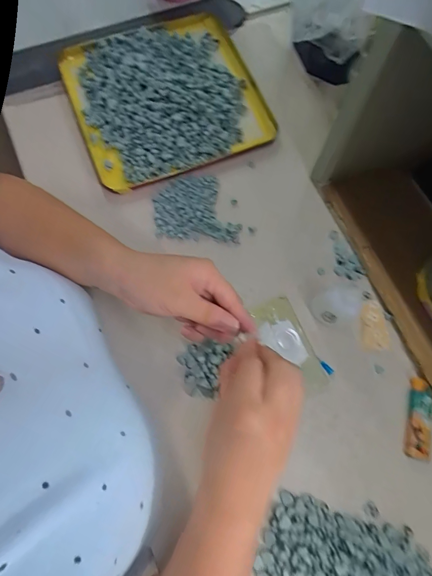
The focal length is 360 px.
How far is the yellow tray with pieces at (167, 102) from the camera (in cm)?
47.8
